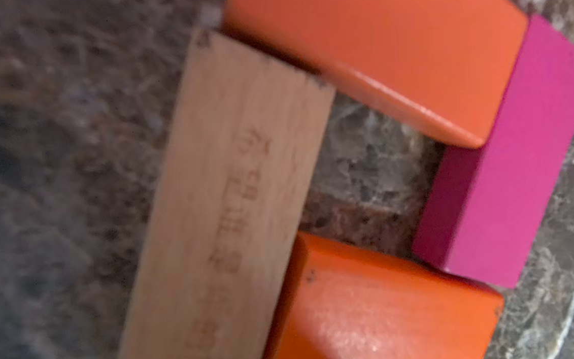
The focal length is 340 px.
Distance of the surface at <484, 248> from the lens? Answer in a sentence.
Relative to the camera, the surface at <484, 248> sits at a depth of 78 mm.
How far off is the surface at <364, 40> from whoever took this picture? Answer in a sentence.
The range from the camera to the surface at <364, 40> is 64 mm.
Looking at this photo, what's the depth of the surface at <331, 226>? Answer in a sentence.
The surface at <331, 226> is at a depth of 83 mm.
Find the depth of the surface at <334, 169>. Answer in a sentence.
The depth of the surface at <334, 169> is 81 mm.
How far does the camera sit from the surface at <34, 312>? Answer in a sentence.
The depth of the surface at <34, 312> is 72 mm.
